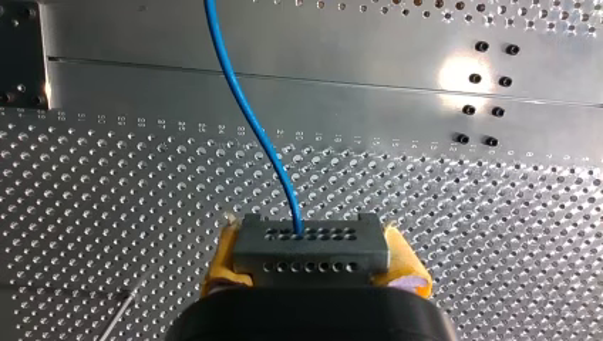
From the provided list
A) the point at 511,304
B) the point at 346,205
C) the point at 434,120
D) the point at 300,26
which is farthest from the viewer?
the point at 511,304

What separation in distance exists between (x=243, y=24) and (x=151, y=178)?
18.4 cm

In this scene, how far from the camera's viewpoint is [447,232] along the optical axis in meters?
0.475

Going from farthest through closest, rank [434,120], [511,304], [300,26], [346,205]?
[511,304], [346,205], [434,120], [300,26]

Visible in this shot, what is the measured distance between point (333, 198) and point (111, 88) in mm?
250

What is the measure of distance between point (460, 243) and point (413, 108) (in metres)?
0.163

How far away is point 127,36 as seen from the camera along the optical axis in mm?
407

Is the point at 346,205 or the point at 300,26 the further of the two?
the point at 346,205

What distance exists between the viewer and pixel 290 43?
1.347ft

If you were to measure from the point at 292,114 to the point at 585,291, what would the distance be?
0.397 m

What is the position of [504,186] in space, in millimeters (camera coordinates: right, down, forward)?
(214, 5, 457)

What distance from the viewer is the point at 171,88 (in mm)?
423

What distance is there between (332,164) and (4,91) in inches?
13.02

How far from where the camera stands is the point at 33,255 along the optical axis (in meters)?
0.478

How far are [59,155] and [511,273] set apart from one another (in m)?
0.508

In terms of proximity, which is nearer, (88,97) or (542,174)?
(88,97)

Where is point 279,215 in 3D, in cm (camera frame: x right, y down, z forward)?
(-2.6, 3.6, 46.5)

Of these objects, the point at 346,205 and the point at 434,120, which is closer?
the point at 434,120

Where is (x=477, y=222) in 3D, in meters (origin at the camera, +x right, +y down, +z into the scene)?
(0.190, 0.044, 0.470)

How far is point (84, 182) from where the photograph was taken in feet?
1.484

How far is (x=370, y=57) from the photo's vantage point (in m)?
0.415

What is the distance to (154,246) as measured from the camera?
18.81 inches

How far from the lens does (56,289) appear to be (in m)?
0.492
